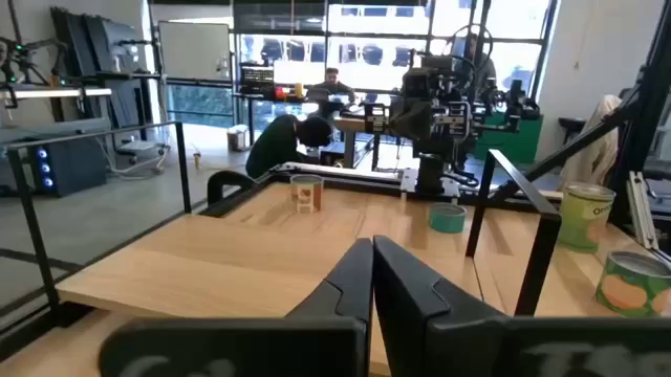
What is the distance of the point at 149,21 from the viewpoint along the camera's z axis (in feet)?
13.582

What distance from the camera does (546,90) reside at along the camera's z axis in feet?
12.882

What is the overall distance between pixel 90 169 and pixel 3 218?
0.725 m

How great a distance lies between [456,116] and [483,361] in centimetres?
55.4

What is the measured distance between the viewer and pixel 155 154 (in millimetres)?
3670

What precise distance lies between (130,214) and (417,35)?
3.379 m

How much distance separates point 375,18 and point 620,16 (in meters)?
2.528

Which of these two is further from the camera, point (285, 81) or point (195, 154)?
point (285, 81)

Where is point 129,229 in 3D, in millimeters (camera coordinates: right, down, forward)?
(-1441, 259, 2323)

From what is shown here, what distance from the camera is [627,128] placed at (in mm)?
656

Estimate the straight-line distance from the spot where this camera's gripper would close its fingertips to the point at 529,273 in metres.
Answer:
0.149

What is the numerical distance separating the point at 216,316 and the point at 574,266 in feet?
1.664

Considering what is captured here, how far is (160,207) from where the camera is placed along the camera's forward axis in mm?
2721

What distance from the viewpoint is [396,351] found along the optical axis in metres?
0.078

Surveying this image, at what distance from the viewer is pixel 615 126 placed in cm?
65.0

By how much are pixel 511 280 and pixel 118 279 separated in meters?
0.476

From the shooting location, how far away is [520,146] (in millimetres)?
3891

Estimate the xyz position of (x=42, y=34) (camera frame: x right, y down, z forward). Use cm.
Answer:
(-289.2, -154.7, 328.8)

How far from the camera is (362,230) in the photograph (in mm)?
586

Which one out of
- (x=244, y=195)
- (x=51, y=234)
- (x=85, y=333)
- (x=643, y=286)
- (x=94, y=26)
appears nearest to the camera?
(x=85, y=333)

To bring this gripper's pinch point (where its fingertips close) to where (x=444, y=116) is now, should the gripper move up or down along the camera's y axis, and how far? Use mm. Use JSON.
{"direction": "up", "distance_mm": 143}

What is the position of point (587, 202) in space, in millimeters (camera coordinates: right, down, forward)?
(391, 16, 528)

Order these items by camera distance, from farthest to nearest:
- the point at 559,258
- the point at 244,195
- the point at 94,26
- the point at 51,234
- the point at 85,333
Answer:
1. the point at 94,26
2. the point at 51,234
3. the point at 244,195
4. the point at 559,258
5. the point at 85,333

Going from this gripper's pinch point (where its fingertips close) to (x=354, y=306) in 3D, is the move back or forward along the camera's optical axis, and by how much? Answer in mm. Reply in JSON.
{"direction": "back", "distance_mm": 47}

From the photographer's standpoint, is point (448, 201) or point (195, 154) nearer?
point (448, 201)

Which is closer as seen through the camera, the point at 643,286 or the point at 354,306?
the point at 354,306

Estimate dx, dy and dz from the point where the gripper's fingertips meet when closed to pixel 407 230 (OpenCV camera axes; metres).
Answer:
(0.110, 0.049, 0.487)
